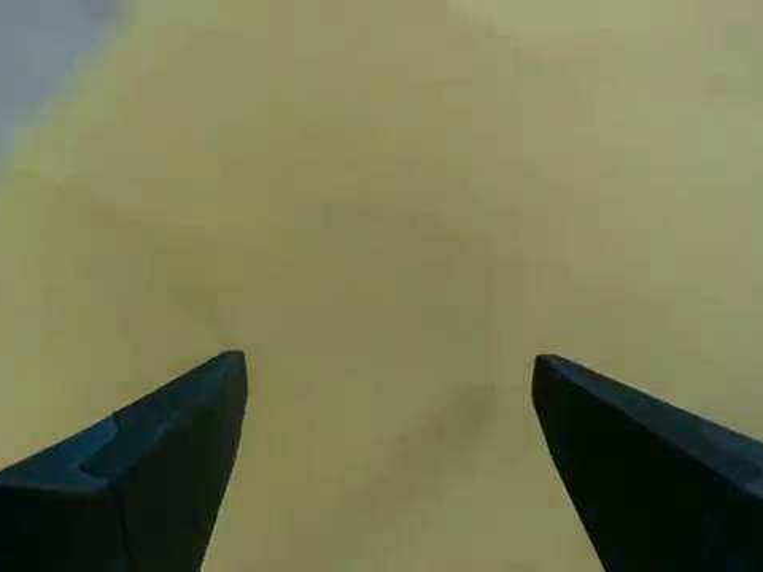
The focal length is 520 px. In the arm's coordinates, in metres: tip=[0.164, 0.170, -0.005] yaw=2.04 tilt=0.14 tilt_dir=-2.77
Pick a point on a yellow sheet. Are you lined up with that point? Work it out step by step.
Yellow sheet: at (377, 239)
Where the gripper would land: (393, 362)
Gap right in the image ≈ -0.005 m
Gap up in the image ≈ 0.028 m
Image right, in the arm's axes = (cos(yaw), sin(yaw)) = (cos(2.04), sin(2.04)) = (-0.452, 0.892)
Image up, in the arm's axes = (-sin(yaw), cos(yaw)) = (-0.892, -0.452)
Move = gap right × image right + gap up × image up = -0.005 × (-0.452, 0.892) + 0.028 × (-0.892, -0.452) = (-0.023, -0.017) m
Goal = tip + move = (0.164, 0.170) + (-0.023, -0.017) = (0.141, 0.153) m
Distance to move = √((-0.023)² + (-0.017)²) = 0.029 m
Lined up (within 0.02 m)? 0.029 ≥ 0.02, so no
